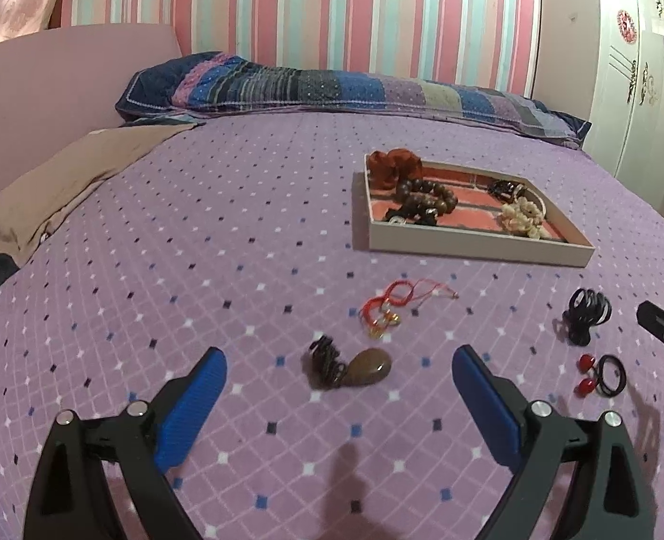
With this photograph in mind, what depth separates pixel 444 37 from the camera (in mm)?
1245

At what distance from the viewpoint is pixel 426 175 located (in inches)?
19.62

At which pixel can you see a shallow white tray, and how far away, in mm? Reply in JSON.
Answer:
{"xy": [475, 246], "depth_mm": 308}

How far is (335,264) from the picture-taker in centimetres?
30.2

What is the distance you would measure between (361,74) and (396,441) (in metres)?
1.414

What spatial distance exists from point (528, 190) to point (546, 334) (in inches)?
12.09

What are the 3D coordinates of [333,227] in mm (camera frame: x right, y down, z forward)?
(2, -52, 358)

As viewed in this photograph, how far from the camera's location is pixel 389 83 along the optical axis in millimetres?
978

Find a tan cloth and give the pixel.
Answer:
(65, 184)

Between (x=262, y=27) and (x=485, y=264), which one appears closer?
(x=485, y=264)

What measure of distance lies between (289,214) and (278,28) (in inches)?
62.54

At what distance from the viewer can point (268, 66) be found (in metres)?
1.395

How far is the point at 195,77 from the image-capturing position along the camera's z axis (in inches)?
38.69

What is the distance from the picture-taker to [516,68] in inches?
51.01

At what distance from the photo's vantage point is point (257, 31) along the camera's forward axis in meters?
1.244

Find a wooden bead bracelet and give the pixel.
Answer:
(427, 189)

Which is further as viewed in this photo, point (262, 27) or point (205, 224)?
point (262, 27)

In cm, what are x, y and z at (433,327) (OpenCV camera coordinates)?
(8.5, 4.9, 23.6)

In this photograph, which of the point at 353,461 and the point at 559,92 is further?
the point at 559,92

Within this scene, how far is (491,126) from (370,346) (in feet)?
3.995

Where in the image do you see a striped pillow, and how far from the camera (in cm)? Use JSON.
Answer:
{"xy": [337, 89], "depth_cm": 96.5}

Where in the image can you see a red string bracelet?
(394, 301)
